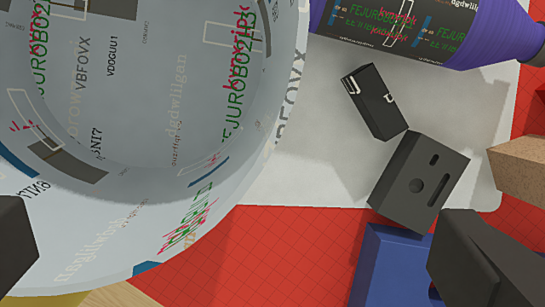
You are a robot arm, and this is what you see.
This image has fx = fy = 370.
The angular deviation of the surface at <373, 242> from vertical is 0°.
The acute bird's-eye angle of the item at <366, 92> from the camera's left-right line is 58°.
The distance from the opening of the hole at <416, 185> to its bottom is 3 millimeters.
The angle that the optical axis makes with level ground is 81°.
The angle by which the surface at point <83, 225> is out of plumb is 4°.
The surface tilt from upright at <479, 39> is 62°.
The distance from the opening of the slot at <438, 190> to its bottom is 5 millimeters.
